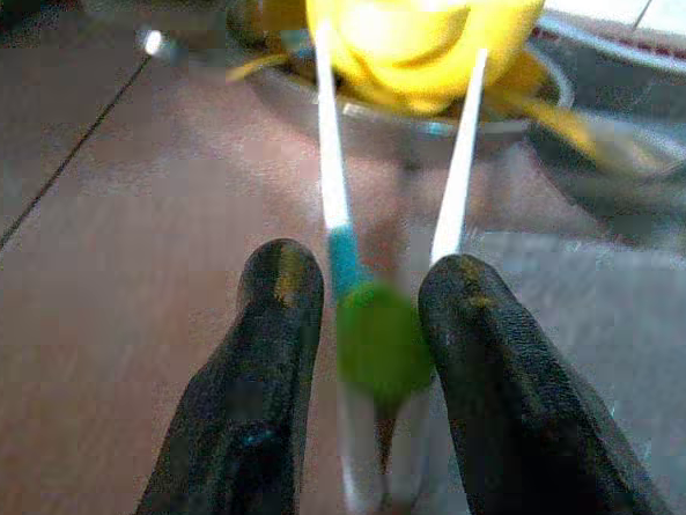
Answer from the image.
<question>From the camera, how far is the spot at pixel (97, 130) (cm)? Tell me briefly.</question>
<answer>About 17.3 cm.</answer>
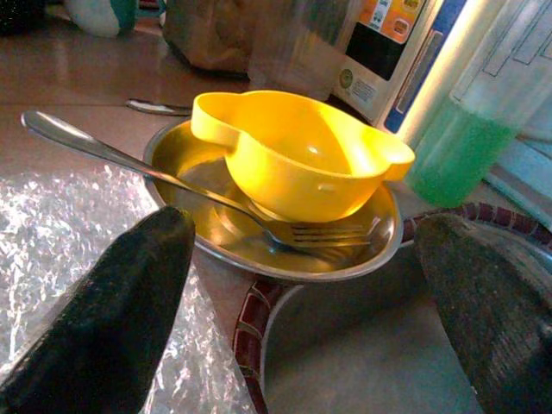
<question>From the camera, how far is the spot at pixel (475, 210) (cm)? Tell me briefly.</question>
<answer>About 32.2 cm.</answer>
